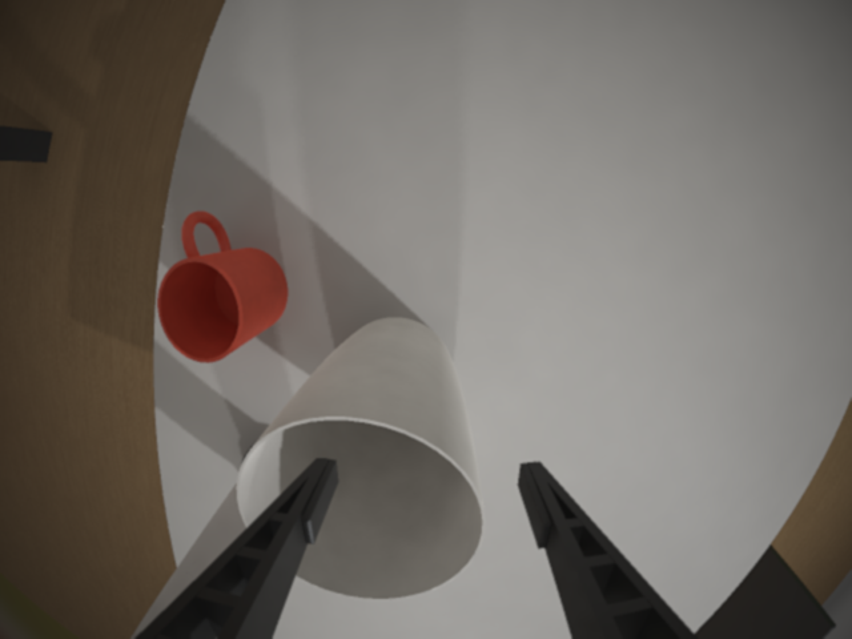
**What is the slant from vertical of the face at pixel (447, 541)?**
0 deg

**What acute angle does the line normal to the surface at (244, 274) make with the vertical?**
90 deg

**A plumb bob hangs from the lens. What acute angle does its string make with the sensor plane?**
76 deg

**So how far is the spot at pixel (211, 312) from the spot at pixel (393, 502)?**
22.5 cm

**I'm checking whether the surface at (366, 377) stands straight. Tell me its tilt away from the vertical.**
1 deg

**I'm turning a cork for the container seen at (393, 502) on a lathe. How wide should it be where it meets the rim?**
11.3 cm

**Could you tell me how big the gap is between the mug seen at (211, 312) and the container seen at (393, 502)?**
5.8 cm

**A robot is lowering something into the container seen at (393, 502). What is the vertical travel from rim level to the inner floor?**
18.9 cm

